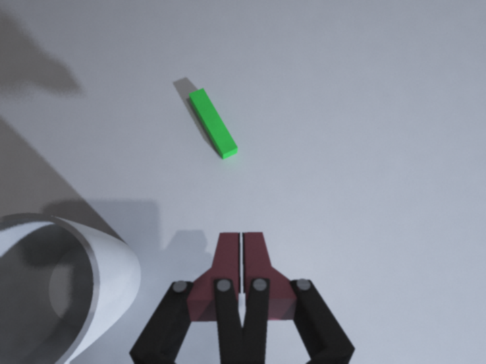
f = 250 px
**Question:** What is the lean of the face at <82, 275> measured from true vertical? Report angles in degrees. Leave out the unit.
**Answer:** 90

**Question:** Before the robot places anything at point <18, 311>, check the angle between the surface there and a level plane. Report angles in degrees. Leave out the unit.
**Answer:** 85

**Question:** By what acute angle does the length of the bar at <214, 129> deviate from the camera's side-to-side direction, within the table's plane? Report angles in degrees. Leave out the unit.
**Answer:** 61

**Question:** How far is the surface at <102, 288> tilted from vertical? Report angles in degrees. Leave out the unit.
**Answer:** 0

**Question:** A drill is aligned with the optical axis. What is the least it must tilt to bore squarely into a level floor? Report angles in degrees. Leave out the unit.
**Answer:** 17

